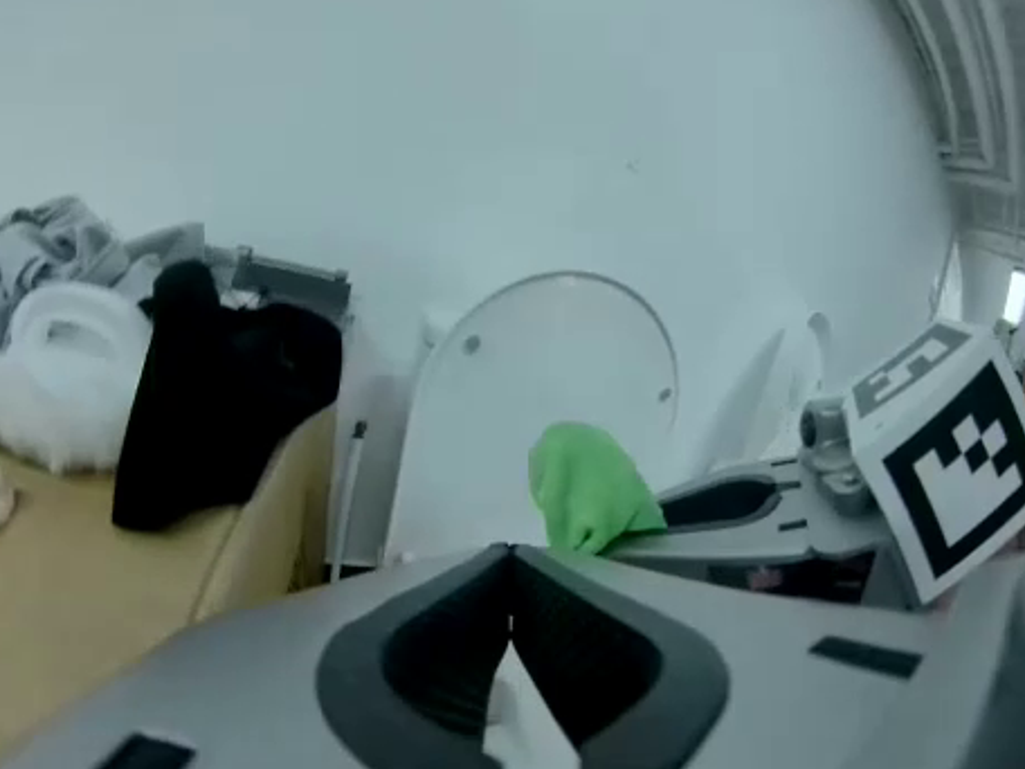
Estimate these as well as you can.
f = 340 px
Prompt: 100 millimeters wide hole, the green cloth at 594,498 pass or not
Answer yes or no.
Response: yes

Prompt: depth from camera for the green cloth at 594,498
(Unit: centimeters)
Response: about 16.4 centimeters

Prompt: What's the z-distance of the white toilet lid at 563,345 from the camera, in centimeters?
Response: about 37.2 centimeters

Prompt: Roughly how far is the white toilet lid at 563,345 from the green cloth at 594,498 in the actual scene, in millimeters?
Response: about 231 millimeters

